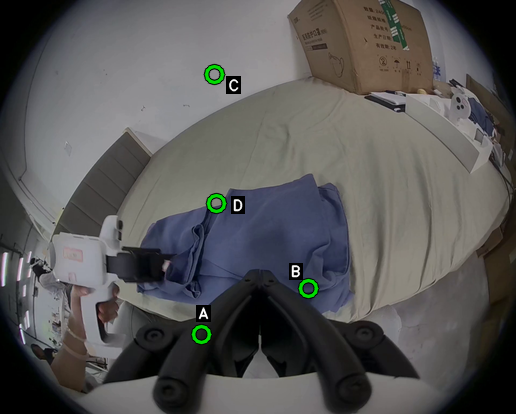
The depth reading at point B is 144mm.
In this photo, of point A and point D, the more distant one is point D.
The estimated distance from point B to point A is 131mm.
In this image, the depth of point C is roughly 759mm.
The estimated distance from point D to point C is 1015mm.
